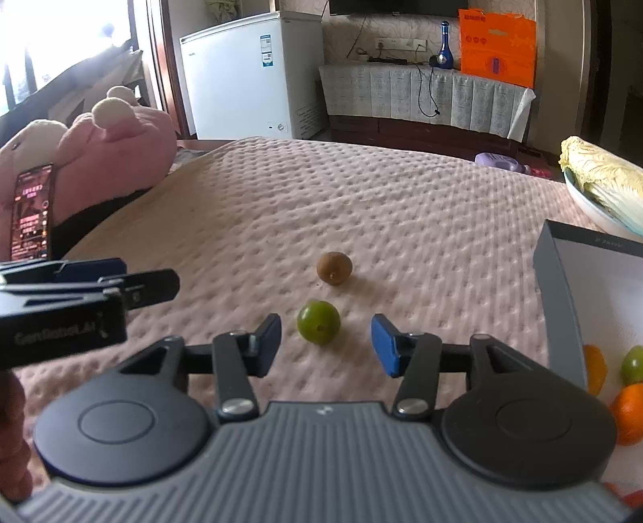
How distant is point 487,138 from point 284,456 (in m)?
1.71

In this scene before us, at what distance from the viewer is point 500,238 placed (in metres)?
0.25

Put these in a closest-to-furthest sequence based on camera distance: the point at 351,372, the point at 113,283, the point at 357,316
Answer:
the point at 113,283 → the point at 351,372 → the point at 357,316

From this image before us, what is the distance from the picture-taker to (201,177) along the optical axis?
406 millimetres

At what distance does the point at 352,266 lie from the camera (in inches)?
8.74

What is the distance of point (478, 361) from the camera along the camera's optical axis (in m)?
0.07

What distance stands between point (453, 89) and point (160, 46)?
198.5 cm

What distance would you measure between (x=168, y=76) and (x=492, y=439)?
241.3cm

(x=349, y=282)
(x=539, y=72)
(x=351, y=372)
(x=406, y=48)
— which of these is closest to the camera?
(x=351, y=372)

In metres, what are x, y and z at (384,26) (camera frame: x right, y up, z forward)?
(0.386, 1.464, 1.551)

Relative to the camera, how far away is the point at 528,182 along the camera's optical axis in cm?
33.4

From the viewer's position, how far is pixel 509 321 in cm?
17.9

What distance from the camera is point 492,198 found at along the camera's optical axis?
0.31m

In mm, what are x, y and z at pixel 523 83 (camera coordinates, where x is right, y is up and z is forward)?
(998, 833, 1093)

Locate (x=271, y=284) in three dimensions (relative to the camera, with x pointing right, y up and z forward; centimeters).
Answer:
(-4.3, -2.8, 22.8)

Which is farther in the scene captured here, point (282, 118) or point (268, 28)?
point (282, 118)

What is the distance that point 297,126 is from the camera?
1.69m

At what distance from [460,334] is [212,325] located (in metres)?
0.17

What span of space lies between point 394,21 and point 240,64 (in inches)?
40.75

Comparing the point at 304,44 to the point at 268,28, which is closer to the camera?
the point at 268,28

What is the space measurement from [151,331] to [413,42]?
206.6cm

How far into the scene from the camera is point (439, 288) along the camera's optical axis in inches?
8.39

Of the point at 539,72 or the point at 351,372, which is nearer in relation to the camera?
the point at 351,372
